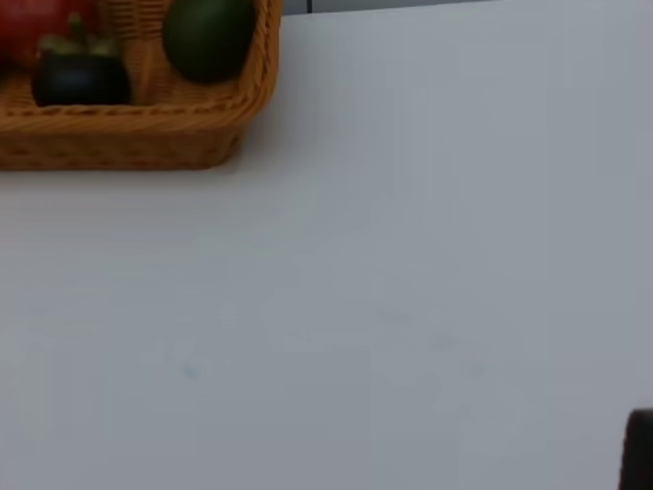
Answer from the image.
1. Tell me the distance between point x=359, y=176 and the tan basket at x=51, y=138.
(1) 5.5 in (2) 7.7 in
2
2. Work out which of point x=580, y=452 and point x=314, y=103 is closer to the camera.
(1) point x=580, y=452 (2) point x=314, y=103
1
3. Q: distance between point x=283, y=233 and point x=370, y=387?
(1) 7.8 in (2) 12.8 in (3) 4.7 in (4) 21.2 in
3
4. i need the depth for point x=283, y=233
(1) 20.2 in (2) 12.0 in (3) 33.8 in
1
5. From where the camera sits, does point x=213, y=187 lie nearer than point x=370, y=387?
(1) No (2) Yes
1
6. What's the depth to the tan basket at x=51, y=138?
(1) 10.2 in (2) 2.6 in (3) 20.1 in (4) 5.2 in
3
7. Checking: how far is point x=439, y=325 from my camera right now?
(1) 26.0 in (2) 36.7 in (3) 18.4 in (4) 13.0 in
3
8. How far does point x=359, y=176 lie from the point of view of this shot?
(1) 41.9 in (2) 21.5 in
2
